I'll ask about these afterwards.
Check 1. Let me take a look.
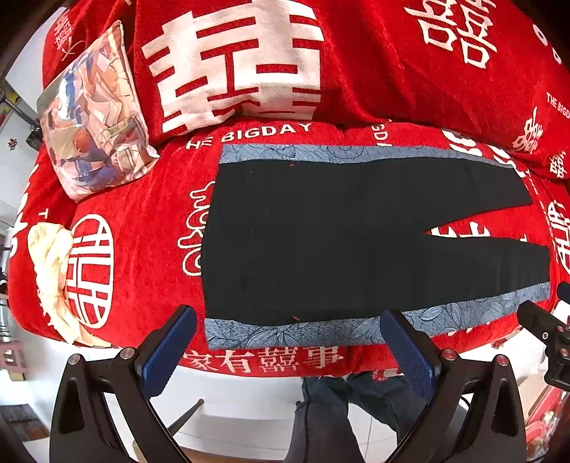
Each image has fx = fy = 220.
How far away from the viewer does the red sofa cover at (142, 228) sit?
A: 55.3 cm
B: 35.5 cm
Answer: B
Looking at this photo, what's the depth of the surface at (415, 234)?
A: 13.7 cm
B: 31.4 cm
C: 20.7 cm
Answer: B
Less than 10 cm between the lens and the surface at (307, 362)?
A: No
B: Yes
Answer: A
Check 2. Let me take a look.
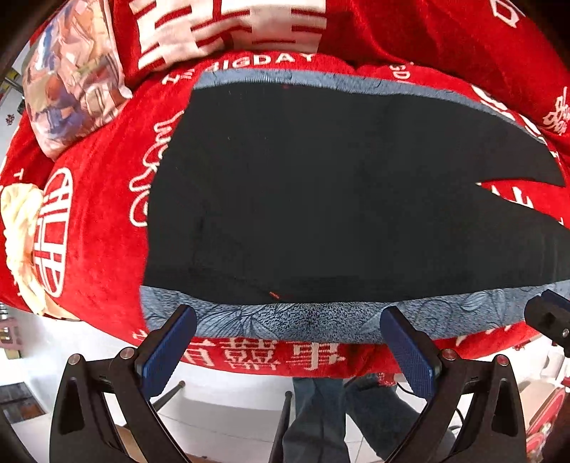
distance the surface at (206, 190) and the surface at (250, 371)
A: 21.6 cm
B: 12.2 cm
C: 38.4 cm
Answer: A
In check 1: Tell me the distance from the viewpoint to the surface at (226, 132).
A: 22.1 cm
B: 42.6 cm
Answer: B
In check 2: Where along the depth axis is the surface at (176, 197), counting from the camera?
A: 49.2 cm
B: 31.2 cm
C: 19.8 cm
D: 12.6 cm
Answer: C
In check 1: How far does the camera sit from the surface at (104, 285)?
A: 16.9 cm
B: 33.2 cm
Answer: B
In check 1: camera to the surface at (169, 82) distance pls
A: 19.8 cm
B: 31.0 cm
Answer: B
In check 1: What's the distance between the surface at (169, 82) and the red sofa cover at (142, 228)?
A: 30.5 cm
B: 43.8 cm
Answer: A
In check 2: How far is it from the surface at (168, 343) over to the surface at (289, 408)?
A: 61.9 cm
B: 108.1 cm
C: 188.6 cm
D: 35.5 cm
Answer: A
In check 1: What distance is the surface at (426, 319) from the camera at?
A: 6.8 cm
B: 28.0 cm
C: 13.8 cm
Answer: B
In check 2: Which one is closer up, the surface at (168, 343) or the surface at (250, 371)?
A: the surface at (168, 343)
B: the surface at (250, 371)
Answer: A
